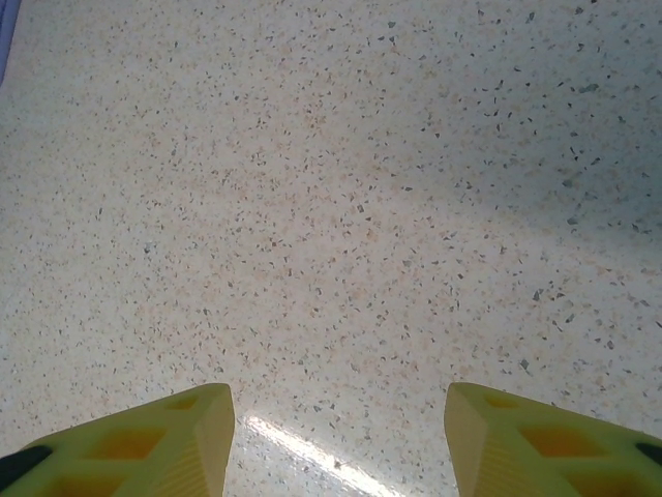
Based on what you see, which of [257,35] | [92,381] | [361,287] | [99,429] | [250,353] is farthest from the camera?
[92,381]

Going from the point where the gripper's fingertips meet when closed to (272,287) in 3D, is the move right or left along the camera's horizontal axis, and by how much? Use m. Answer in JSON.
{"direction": "left", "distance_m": 0.037}

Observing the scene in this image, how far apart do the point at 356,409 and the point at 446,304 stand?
73 mm

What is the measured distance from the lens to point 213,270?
0.865 ft

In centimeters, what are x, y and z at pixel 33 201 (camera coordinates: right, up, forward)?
(-26.9, 4.6, 36.1)

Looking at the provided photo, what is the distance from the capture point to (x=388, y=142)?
22.0 centimetres

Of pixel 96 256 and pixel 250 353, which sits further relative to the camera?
pixel 96 256

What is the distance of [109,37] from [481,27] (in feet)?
0.99

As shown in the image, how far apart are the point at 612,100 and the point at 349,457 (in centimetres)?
21.2

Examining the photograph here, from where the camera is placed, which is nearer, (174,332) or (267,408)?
(267,408)

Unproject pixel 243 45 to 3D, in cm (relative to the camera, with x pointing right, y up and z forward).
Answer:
(-6.0, 14.0, 27.1)

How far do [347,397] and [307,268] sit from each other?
74mm

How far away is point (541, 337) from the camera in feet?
0.59

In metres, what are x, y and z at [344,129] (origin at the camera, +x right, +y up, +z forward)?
(0.007, 0.070, 0.232)

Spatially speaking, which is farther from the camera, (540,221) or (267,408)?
(267,408)

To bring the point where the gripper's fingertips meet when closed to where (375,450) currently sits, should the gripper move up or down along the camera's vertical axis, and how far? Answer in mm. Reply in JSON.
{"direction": "down", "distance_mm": 67}

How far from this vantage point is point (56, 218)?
0.34 meters

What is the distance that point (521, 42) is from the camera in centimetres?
19.5

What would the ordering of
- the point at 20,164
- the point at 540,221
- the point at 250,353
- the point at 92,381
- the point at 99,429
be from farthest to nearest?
the point at 20,164, the point at 92,381, the point at 250,353, the point at 540,221, the point at 99,429

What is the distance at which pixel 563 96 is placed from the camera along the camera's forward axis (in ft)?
0.61

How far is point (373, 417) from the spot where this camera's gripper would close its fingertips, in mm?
128

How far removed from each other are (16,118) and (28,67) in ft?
0.16

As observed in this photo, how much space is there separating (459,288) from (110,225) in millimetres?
264

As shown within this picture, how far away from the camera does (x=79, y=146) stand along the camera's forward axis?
0.34 m

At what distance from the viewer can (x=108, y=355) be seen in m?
0.30

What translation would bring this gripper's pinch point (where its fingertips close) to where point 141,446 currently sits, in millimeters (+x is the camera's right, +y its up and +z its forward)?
(-36, 0, -21)

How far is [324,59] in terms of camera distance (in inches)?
9.55
